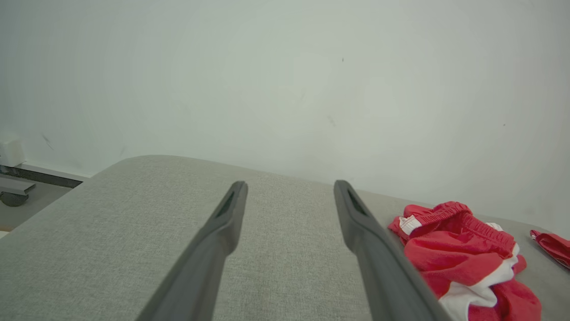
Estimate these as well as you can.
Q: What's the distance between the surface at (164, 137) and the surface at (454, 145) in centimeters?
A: I get 92.0 cm.
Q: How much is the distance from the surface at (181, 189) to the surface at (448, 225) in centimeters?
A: Just about 37.3 cm.
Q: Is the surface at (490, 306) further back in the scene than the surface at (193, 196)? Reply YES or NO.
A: NO.
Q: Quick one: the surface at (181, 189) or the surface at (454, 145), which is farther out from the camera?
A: The farther one is the surface at (454, 145).
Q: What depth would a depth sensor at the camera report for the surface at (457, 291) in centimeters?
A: 20.5 cm, roughly.
